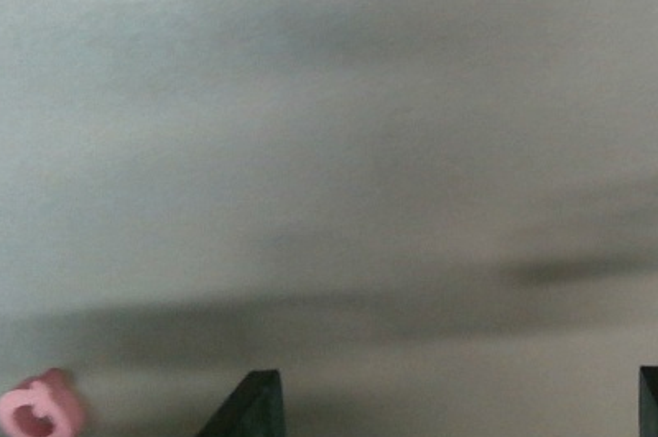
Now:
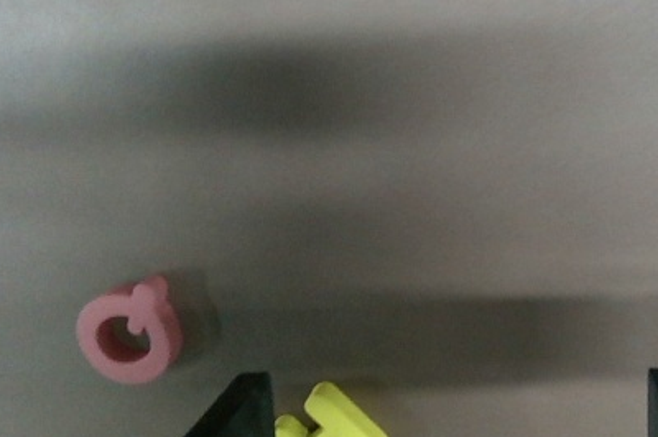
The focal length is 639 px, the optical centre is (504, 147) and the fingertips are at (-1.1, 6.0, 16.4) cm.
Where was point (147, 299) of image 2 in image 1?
[44, 391]
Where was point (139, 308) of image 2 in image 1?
[39, 397]
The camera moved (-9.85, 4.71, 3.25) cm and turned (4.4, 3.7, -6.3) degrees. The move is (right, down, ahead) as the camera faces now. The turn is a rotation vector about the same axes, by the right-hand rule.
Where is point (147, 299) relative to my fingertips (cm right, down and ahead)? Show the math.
Match in image 1: (44, 391)
Lens distortion: small
With the camera's turn undone = (44, 391) rotated by (-4.4, -3.7, 6.3) degrees = (-67, 404)
Parallax in x = -67 − 147 = -214 px
Pixels from centre = -67 − 504 = -571 px
Depth = (focal length × move right − pixels from centre × move ahead) ÷ parallax = (639 × (-9.85) − (-571) × 3.25) ÷ (-214) = (-6294.15 − (-1855.75)) ÷ (-214) = -4438.4 ÷ (-214) = 20.7 cm
Right of the camera ≈ -11.7 cm
Down from the camera ≈ 5.0 cm
From the fingertips = (right, down, depth) − fingertips = (-11.7, 5.0, 20.7) − (-1.1, 6.0, 16.4) = (-10.6, -1.0, 4.3) cm
Would the fingertips close on that exact spot? no
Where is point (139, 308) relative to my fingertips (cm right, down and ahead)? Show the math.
Match in image 1: (39, 397)
Lens distortion: small
With the camera's turn undone = (39, 397) rotated by (-4.4, -3.7, 6.3) degrees = (-74, 410)
Parallax in x = -74 − 139 = -213 px
Pixels from centre = -74 − 504 = -578 px
Depth = (focal length × move right − pixels from centre × move ahead) ÷ parallax = (639 × (-9.85) − (-578) × 3.25) ÷ (-213) = (-6294.15 − (-1878.5)) ÷ (-213) = -4415.65 ÷ (-213) = 20.7 cm
Right of the camera ≈ -12.0 cm
Down from the camera ≈ 5.3 cm
From the fingertips = (right, down, depth) − fingertips = (-12.0, 5.3, 20.7) − (-1.1, 6.0, 16.4) = (-10.9, -0.7, 4.3) cm
Would the fingertips close on that exact spot? no
